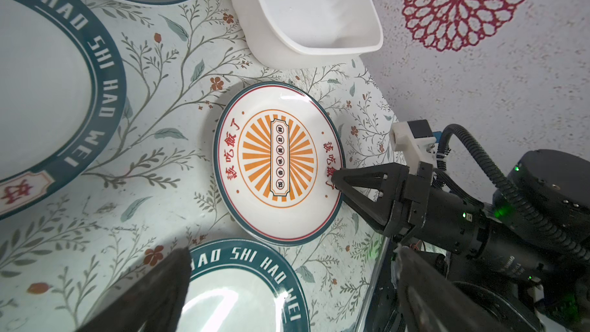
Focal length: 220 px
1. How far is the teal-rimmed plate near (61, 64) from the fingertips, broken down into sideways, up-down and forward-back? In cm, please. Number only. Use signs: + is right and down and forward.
[-18.0, -5.9, +11.0]
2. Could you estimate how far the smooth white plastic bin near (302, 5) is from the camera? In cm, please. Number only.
36.0
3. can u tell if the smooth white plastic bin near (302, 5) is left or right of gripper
right
